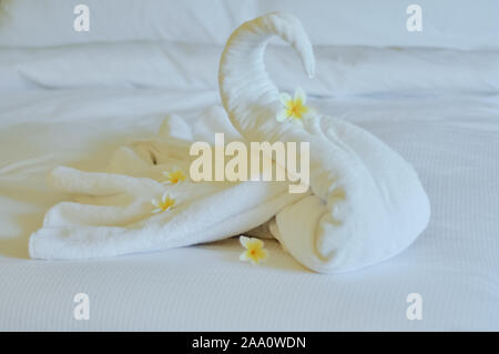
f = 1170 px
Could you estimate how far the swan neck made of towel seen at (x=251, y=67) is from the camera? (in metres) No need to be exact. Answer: About 2.0 m.
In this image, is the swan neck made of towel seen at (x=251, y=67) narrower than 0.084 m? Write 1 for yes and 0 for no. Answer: 0
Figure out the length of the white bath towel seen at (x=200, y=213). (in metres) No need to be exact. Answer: About 0.6 m.
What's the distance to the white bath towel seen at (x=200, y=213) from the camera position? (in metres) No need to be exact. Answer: About 1.9 m.
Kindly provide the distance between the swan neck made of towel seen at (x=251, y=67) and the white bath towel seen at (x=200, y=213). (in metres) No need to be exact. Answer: About 0.3 m.
